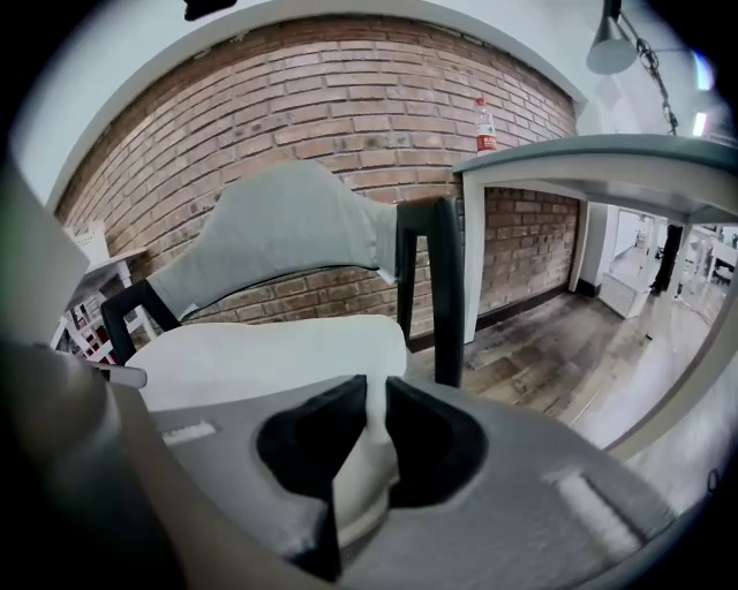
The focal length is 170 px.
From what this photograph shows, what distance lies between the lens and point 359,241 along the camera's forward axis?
1.028ft

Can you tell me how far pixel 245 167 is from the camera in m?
0.388

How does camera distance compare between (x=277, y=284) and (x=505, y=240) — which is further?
(x=505, y=240)

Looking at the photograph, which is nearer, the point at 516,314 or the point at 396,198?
the point at 396,198

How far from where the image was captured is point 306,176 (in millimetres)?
327

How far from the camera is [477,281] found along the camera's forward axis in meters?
0.623

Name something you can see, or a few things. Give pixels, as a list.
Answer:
- cushion [264, 347]
- red-capped bottle [484, 123]

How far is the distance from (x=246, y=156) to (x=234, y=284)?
0.394m

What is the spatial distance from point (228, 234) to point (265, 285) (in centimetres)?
25.1

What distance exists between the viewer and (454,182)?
0.525 m

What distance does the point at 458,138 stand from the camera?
0.463 meters

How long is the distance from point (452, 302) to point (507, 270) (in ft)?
2.774

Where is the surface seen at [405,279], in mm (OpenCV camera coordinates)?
(47, -16, 244)

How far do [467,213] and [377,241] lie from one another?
0.469m

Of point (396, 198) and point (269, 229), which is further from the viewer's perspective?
point (396, 198)

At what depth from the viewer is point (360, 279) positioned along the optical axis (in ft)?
1.969

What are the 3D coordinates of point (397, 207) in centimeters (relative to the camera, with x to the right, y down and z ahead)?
(3.2, -10.7, 21.2)

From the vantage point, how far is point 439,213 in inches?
4.88
